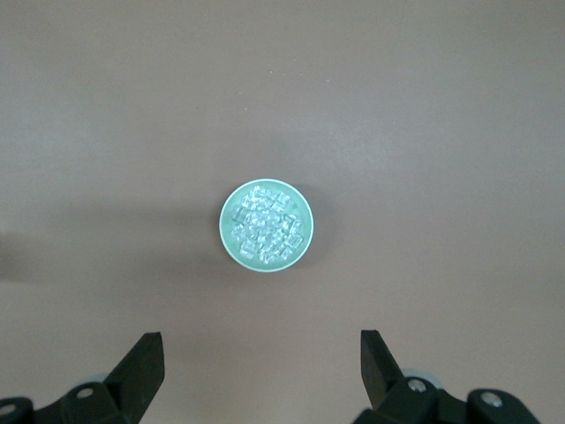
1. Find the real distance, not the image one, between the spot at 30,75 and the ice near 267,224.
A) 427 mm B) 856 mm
A
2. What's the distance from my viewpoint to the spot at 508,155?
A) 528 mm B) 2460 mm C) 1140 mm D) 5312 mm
A
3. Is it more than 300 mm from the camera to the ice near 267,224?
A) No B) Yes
B
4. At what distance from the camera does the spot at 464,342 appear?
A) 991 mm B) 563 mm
B
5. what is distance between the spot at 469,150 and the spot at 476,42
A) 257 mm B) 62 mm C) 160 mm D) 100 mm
C
